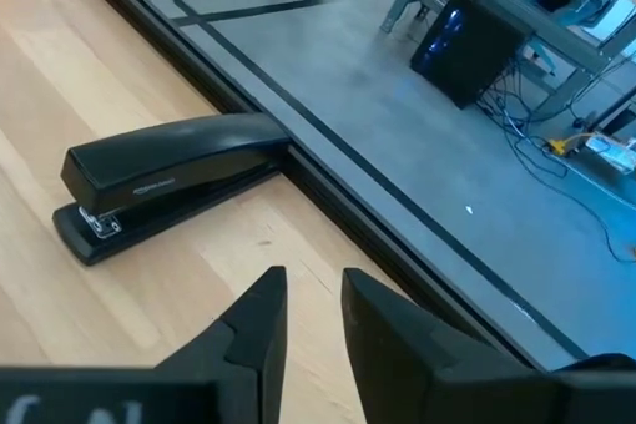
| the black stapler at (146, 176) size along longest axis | 15 cm |
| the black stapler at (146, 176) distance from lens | 20 cm |
